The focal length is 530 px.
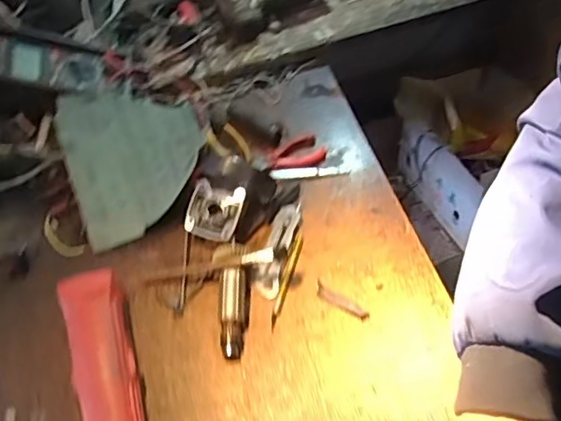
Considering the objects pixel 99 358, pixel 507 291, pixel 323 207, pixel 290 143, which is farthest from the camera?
pixel 290 143

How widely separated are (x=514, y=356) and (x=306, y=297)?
34.1 cm

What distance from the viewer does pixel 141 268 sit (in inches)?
27.04

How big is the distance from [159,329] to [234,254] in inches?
5.01

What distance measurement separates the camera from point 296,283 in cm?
65.2

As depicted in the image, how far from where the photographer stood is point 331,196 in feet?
2.399

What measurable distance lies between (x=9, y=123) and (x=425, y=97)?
3.299 feet

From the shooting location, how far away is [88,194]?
0.736 metres

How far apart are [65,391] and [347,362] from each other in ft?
1.053

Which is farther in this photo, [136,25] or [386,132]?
[386,132]

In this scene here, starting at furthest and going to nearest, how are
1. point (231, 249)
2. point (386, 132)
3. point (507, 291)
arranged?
1. point (386, 132)
2. point (231, 249)
3. point (507, 291)

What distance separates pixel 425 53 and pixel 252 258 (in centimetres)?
122.6

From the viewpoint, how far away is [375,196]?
28.67 inches

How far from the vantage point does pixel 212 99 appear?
2.857 ft

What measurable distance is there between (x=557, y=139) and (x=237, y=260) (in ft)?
1.232

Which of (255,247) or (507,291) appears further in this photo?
(255,247)

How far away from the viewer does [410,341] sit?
0.594 meters

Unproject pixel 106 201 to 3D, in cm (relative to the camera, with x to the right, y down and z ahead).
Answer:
(-23.5, -1.1, 74.1)

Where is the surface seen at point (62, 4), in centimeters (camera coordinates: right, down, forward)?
(-36.4, -34.1, 94.9)

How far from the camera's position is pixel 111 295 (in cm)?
59.4

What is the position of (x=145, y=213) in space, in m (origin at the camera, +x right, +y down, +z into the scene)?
(-0.180, 0.006, 0.729)

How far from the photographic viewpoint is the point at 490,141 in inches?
54.90
